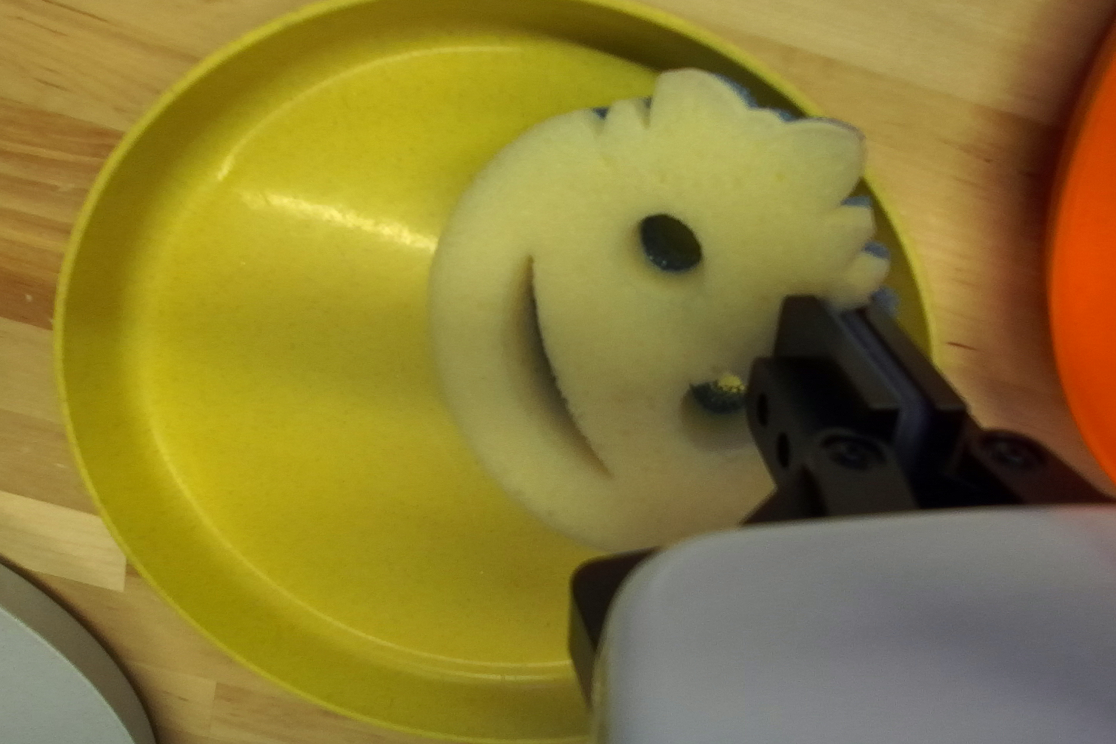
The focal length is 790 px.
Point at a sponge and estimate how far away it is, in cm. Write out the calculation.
Pixel: (623, 301)
Edges: (527, 508), (748, 97)
Apparent size = sqrt((748 - 527)^2 + (508 - 97)^2) = 467 px
True size: about 10.2 cm
Distance from the camera = focal length * true size / apparent size = 790 * 10.2 / 467 = 17.3 cm
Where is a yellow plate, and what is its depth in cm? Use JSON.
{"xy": [275, 374], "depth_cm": 24.6}
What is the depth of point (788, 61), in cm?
20.1
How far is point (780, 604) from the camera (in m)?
0.072
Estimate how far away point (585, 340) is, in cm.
17.2
